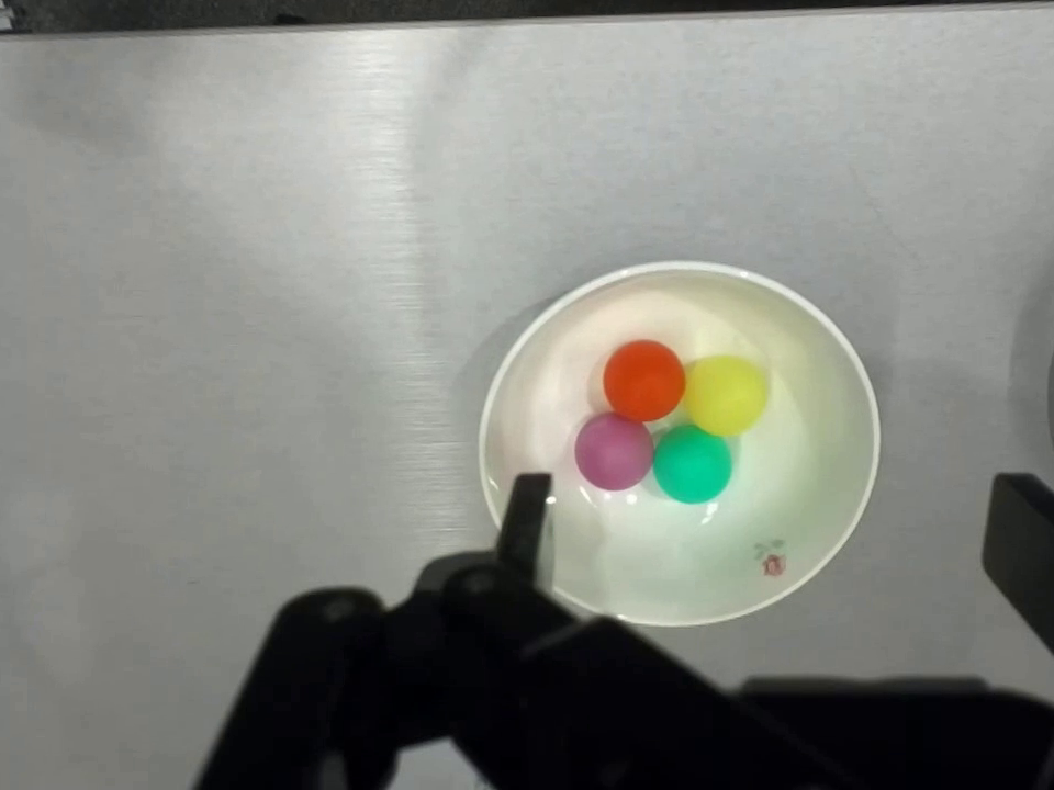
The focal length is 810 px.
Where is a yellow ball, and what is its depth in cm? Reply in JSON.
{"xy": [728, 395], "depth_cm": 37.7}
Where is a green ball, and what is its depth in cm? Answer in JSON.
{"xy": [691, 463], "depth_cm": 38.9}
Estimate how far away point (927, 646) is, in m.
0.485
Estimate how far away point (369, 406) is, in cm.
42.5
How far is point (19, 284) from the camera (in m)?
0.402
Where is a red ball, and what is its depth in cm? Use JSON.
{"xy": [646, 381], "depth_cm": 37.4}
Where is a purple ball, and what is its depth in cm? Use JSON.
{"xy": [615, 452], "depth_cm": 38.9}
